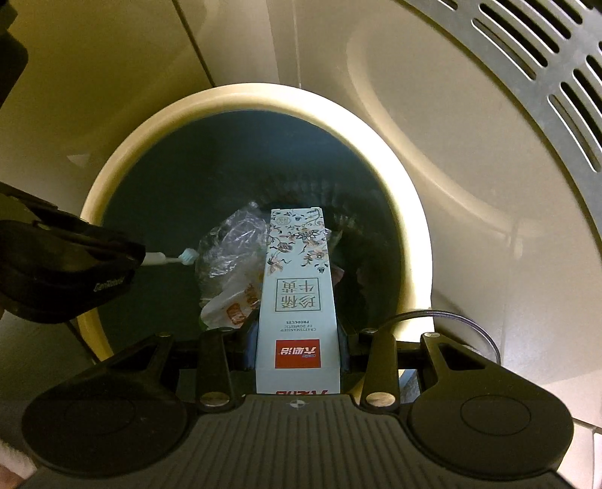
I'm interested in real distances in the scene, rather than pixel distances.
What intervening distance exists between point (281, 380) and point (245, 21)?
0.830ft

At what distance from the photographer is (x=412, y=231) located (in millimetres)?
159

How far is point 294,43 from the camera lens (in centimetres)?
19.1

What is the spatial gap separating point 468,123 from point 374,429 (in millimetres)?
130

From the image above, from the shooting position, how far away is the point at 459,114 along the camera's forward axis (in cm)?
10.8

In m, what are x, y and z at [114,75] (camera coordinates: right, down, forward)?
(-0.138, -0.130, 0.146)

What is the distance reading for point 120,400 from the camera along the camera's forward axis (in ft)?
0.158

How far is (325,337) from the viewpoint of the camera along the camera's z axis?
0.387ft

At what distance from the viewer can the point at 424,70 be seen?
0.355 feet

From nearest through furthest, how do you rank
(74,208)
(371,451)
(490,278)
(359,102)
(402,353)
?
(371,451), (402,353), (490,278), (359,102), (74,208)

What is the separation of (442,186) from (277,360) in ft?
0.458

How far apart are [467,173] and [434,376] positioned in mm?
114

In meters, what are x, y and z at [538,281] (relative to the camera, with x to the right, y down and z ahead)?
(0.130, 0.017, 0.112)

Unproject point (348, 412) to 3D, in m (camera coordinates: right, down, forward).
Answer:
(0.010, 0.035, 0.053)

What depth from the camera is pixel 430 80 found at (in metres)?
0.110

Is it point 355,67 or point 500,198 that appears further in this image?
point 355,67

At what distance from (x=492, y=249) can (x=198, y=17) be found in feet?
0.847

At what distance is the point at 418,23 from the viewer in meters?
0.087

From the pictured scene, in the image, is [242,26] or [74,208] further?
[74,208]

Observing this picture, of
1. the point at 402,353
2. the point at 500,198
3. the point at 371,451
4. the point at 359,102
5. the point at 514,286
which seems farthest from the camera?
the point at 359,102

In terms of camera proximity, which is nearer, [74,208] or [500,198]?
[500,198]

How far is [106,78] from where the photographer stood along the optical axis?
143 millimetres

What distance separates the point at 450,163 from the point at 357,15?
0.100 metres
